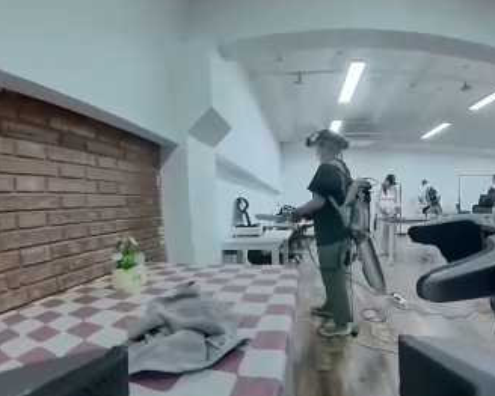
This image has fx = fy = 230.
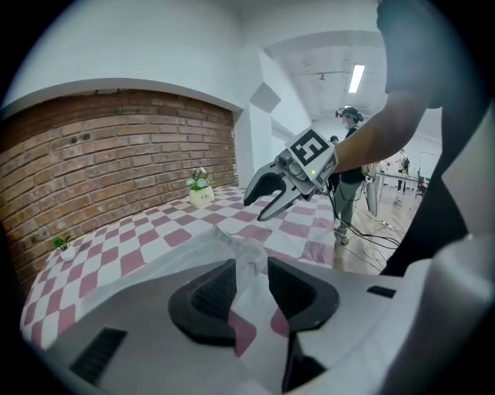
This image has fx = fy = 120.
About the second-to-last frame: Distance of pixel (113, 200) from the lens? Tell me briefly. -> The photo places pixel (113, 200) at a depth of 3.3 feet.
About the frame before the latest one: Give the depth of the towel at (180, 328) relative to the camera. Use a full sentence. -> The camera is separated from the towel at (180, 328) by 1.2 feet.
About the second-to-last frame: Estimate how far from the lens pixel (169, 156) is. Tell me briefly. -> The camera depth at pixel (169, 156) is 4.5 feet.
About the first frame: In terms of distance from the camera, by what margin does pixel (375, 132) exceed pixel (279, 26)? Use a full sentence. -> Seen from the camera, pixel (375, 132) lies further off than pixel (279, 26) by about 10.8 feet.
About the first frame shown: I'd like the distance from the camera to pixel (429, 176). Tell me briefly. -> Along the camera's viewing axis, pixel (429, 176) is 13.7 feet out.
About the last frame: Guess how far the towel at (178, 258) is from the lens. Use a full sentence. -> Measured from the camera, the towel at (178, 258) is 0.7 feet away.
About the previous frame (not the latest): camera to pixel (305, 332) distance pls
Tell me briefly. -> The camera depth at pixel (305, 332) is 5.2 feet.
